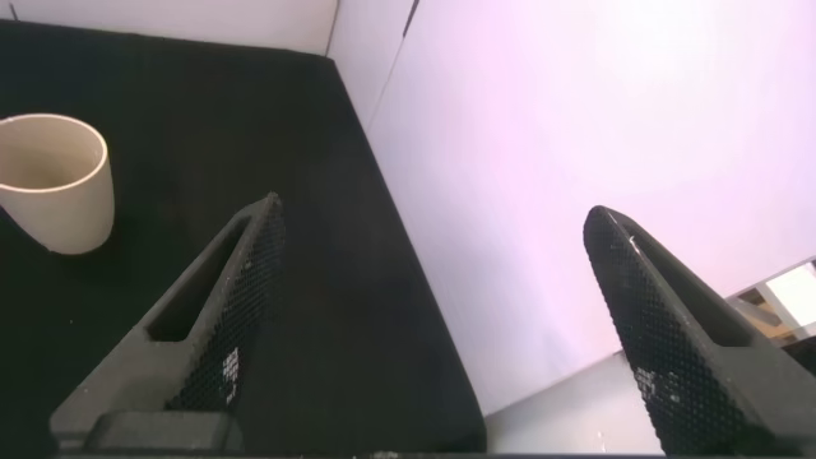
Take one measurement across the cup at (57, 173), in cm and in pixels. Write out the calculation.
Actual size ≈ 11.4 cm
Endpoints: (57, 115), (57, 251)
Apparent size = 251 − 115 = 136 px
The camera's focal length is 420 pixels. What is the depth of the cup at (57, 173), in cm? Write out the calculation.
Distance from the camera = focal length × actual size ÷ apparent size = 420 × 11.4 ÷ 136 = 35.2 cm
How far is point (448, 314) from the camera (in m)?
0.47
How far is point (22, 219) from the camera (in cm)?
31.3
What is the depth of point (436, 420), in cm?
39.9
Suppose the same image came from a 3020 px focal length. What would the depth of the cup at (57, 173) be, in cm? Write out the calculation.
Distance from the camera = focal length × actual size ÷ apparent size = 3020 × 11.4 ÷ 136 = 253.1 cm
